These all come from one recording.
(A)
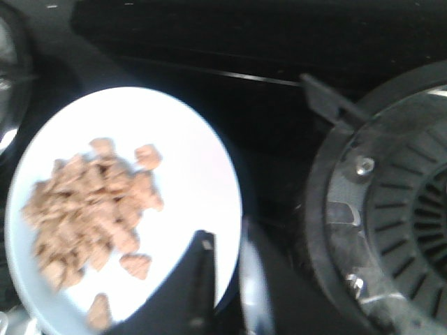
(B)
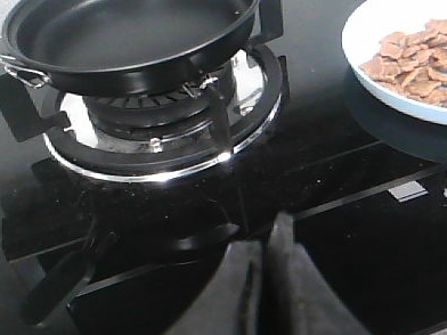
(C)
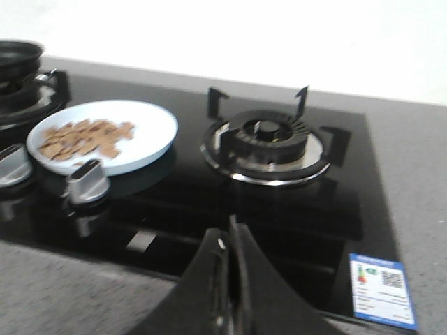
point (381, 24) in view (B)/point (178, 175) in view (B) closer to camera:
Point (178, 175) in view (B)
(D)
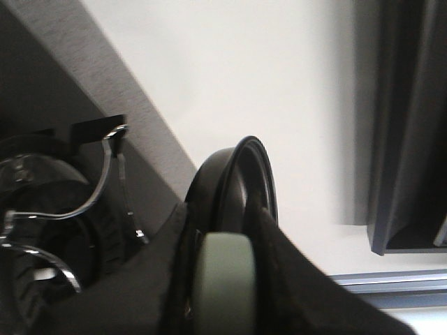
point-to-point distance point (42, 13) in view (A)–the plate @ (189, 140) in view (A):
20.3 cm
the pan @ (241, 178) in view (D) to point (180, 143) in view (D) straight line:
36.3 cm
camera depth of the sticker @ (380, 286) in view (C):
29.3 cm
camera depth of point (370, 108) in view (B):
38.8 cm
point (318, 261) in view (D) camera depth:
100.9 cm
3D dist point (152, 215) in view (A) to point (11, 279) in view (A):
13.8 cm
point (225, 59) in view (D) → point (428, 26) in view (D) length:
21.7 cm
